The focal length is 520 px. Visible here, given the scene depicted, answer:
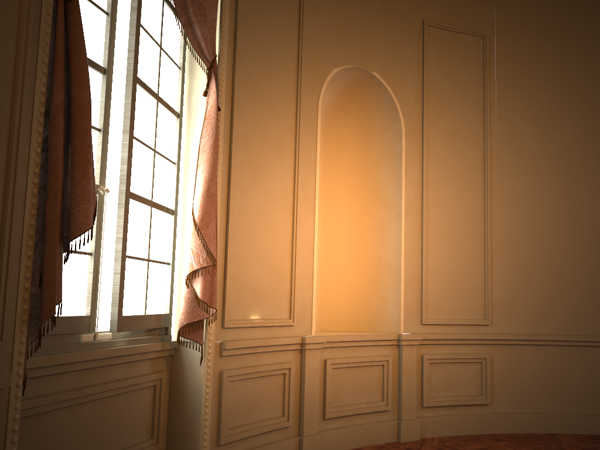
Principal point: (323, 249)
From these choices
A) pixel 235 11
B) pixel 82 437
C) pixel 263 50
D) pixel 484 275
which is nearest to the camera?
pixel 82 437

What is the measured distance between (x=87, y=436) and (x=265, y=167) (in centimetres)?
200

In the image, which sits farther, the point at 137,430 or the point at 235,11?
the point at 235,11

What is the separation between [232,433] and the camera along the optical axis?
3273mm

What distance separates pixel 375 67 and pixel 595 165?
2339mm

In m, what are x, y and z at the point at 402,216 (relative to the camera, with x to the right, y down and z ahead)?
(0.69, -0.29, 4.56)

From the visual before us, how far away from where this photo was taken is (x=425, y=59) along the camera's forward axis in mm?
4794

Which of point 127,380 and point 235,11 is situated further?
point 235,11

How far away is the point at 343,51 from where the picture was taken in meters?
4.33

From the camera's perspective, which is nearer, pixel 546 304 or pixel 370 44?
pixel 370 44

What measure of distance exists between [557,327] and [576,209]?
1146mm

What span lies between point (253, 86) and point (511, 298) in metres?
3.02

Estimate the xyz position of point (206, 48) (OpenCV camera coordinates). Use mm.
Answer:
(-712, -1216, 3148)

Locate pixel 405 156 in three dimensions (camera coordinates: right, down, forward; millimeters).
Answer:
(724, -829, 4637)

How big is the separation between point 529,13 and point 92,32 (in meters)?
4.28

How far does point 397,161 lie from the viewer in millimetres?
4661

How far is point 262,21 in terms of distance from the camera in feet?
12.1

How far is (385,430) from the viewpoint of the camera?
4276 mm

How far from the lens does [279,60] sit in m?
3.81

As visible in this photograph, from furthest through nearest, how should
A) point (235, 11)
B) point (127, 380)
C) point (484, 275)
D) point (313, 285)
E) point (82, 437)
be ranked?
point (484, 275)
point (313, 285)
point (235, 11)
point (127, 380)
point (82, 437)

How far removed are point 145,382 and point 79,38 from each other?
6.00 feet

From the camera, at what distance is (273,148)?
3.73 m

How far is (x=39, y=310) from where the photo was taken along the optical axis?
2.04 meters
